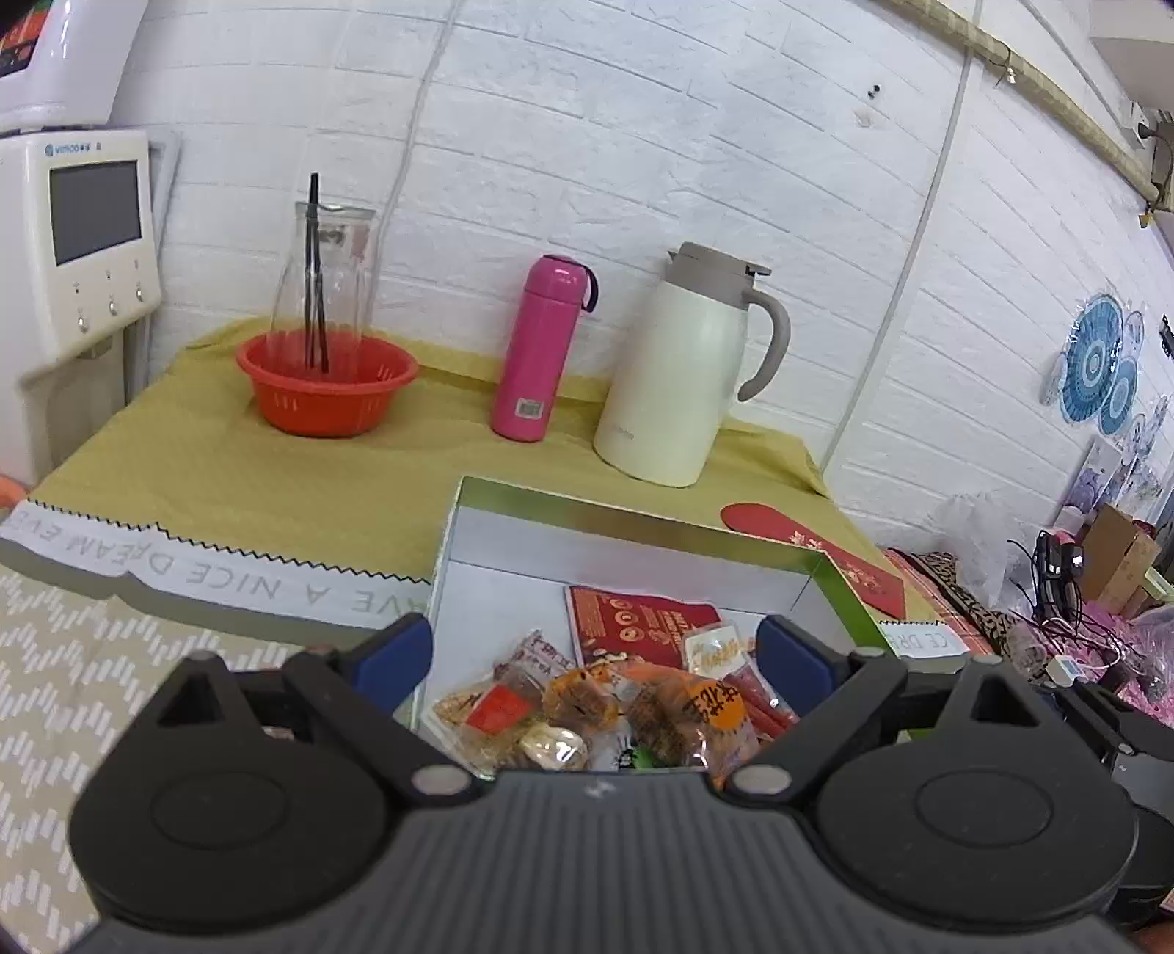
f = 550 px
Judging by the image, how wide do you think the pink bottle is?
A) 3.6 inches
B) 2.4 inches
B)
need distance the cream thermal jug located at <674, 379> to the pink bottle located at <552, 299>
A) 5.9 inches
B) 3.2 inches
A)
